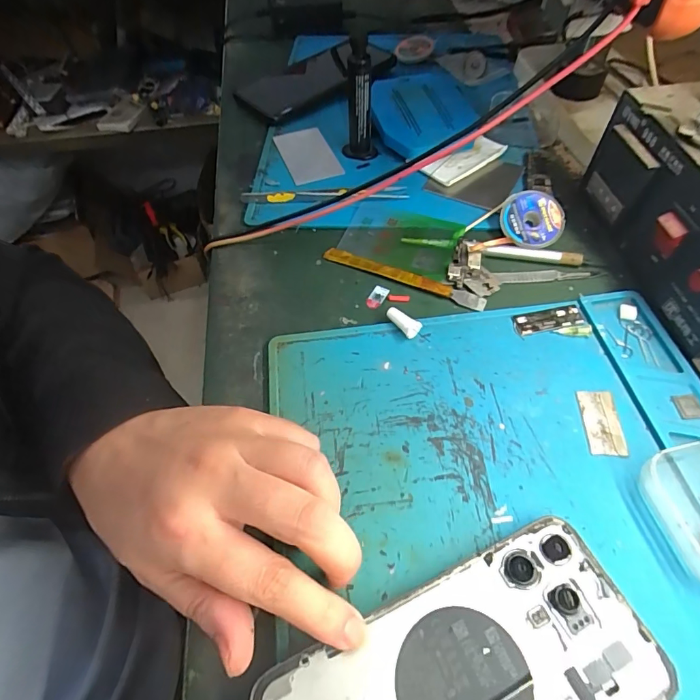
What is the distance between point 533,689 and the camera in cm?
17.3

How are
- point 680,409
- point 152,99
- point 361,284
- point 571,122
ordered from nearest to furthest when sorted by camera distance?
point 680,409 → point 361,284 → point 571,122 → point 152,99

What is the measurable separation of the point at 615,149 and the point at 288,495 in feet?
1.00

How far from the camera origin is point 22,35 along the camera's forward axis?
2.983ft

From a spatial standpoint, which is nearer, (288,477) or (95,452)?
(288,477)

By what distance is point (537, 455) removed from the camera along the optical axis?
0.23m

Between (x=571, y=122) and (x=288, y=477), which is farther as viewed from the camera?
(x=571, y=122)

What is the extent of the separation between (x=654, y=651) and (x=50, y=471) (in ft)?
0.98

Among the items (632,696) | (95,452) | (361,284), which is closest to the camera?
(632,696)

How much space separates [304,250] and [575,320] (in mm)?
197

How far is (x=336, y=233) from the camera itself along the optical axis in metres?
0.34

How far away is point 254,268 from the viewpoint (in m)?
0.32

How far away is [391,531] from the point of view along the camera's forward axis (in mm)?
216

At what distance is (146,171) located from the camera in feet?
4.83

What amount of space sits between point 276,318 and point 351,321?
5.1cm

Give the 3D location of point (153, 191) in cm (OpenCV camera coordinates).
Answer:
(-67.6, -54.5, 150.3)

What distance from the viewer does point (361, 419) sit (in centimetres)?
25.0

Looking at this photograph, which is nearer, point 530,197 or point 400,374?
point 400,374

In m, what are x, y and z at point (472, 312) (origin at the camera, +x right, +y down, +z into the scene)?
(0.082, -0.025, 0.292)

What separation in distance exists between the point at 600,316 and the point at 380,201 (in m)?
0.18

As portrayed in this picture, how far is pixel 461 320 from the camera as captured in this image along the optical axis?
28.8 cm

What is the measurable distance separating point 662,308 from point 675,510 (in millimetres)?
127

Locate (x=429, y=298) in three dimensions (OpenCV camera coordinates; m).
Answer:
(0.055, -0.036, 0.302)
